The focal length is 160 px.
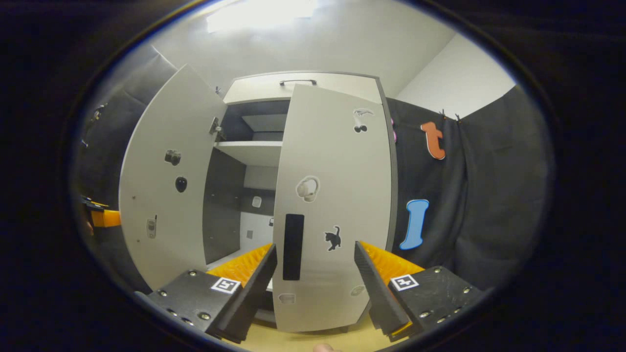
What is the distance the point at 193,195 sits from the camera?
0.976 ft

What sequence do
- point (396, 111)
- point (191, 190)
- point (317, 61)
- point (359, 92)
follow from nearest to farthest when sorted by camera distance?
point (191, 190), point (359, 92), point (396, 111), point (317, 61)

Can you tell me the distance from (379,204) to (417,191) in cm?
52.8

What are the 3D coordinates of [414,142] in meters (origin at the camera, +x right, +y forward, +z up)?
(0.556, 0.712, 0.231)

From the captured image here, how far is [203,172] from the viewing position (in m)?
0.336

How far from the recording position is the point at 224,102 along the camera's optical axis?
373 mm

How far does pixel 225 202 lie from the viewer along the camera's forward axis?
48.7cm

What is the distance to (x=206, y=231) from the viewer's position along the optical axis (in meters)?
0.365

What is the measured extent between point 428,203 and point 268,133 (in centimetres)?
90.0

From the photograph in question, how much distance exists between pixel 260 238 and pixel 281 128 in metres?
0.544

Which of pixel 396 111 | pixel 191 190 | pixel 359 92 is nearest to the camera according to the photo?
pixel 191 190

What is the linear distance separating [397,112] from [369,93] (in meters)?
0.497

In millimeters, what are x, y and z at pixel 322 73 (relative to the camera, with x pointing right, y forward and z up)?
(30, 422, 413)

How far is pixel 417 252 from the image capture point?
25.00 inches

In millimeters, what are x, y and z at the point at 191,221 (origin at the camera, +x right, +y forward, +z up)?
(-295, 282, -115)

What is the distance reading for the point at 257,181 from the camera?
635mm

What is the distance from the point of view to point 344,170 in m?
0.305

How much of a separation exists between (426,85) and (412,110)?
100.7 cm

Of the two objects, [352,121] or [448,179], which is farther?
[448,179]

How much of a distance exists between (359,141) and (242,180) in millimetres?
502

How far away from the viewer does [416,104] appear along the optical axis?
1339 mm

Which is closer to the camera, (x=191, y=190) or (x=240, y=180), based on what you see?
(x=191, y=190)
